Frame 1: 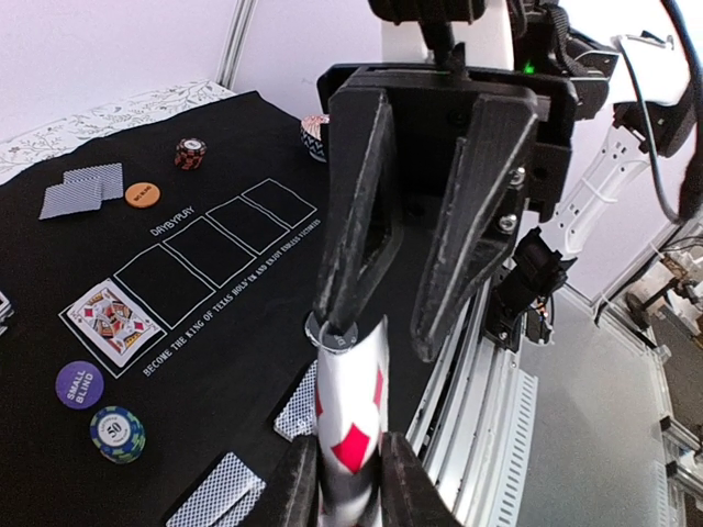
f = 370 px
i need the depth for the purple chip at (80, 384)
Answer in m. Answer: 0.257 meters
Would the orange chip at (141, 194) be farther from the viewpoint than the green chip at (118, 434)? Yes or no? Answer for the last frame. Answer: yes
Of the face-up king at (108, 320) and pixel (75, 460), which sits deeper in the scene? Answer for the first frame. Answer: the face-up king at (108, 320)
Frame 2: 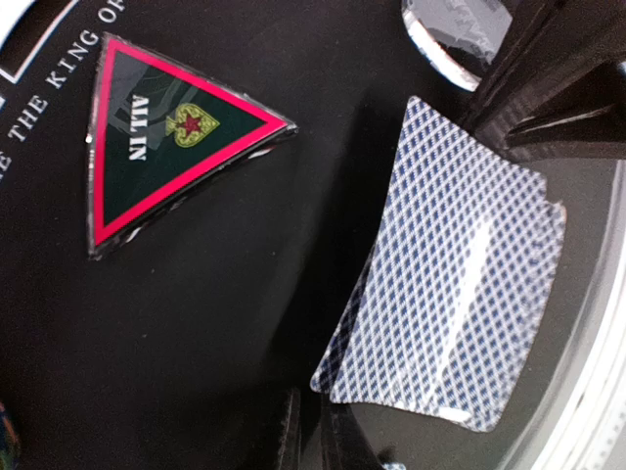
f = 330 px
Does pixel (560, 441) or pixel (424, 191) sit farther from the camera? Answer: pixel (560, 441)
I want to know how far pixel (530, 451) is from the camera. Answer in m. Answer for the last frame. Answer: 0.131 meters
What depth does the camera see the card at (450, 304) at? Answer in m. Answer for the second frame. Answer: 0.093 meters
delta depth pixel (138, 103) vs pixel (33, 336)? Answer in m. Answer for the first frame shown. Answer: 0.339 meters
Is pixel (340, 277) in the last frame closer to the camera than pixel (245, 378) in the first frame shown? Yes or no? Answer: yes
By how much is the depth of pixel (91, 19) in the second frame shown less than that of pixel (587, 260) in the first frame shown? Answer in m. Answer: 0.592 meters
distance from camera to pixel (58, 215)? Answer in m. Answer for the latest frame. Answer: 0.079 meters
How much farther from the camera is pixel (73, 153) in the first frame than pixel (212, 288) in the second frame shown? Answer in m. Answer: 0.352 meters
